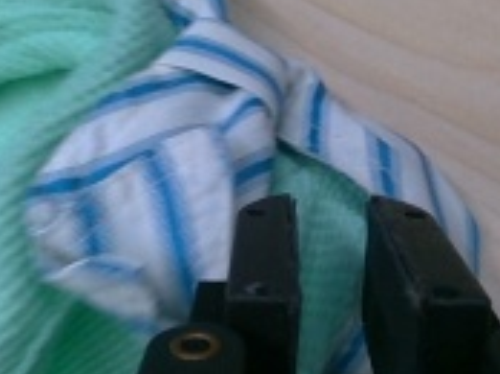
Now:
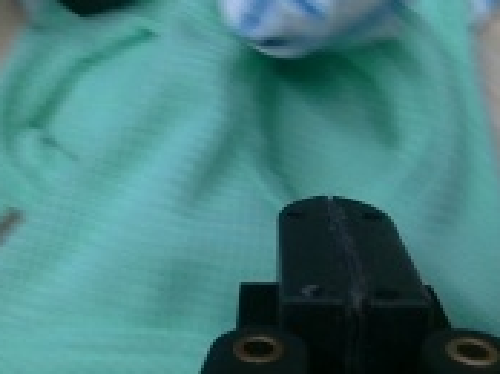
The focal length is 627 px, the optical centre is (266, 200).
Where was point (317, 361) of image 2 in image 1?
on the gripper
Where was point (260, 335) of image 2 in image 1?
on the gripper
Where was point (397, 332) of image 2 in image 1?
on the gripper
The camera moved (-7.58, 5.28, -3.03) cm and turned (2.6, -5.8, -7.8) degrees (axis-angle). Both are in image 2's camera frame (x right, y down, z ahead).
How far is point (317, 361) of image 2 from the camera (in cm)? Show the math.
In image 1: it moves with the camera, so can't triangulate
Estimated depth ~ 7.4 cm
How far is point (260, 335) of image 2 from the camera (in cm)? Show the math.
In image 1: it moves with the camera, so can't triangulate
Estimated depth ~ 7.1 cm
